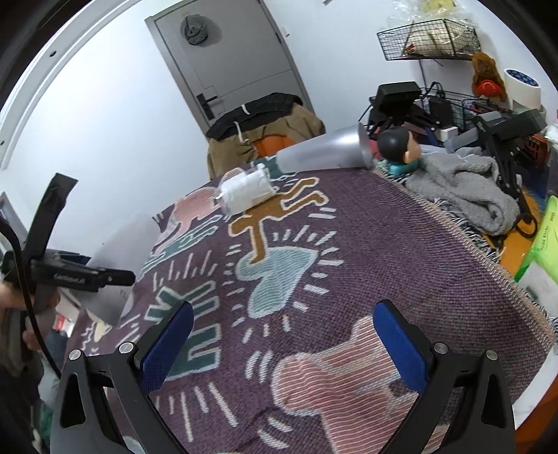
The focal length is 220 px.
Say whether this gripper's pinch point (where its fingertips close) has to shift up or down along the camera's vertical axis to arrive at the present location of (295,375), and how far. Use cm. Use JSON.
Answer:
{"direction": "down", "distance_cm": 7.6}

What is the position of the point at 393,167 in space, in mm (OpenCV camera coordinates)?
(169, -111, 282)

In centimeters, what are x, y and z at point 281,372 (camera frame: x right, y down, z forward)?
(-0.1, 11.3, 16.0)

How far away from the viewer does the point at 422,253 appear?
187 mm

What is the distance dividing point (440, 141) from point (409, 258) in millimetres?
343

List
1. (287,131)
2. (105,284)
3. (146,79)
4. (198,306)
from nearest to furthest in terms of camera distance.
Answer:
(105,284), (198,306), (287,131), (146,79)

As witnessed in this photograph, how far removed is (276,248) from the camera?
0.289 metres

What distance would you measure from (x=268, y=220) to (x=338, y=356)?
0.787 ft

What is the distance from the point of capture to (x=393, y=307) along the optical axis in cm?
9.4

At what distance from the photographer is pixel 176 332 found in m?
0.086

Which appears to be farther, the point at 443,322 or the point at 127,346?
the point at 443,322

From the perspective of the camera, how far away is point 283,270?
0.838 feet

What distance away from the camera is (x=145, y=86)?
3.516 feet

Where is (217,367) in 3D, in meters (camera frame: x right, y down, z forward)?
(-0.068, 0.132, 0.188)

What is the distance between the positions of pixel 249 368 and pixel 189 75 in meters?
1.780

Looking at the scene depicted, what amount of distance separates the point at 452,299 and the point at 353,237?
0.138m

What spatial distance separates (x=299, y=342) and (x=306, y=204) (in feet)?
0.721

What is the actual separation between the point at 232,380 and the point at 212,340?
0.193 ft

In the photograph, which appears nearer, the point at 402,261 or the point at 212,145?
the point at 402,261

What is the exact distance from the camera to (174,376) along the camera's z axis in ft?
0.630

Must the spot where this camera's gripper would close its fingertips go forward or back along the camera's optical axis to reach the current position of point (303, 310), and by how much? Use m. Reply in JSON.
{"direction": "forward", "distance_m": 0.074}

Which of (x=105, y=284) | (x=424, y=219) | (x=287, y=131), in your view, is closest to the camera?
(x=105, y=284)

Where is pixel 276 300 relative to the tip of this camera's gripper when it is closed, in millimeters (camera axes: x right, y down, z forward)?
(-7, 28, 97)

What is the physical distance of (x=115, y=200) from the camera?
4.956ft

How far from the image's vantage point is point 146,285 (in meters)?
0.355

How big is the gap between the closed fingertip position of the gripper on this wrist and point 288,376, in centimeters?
8.3
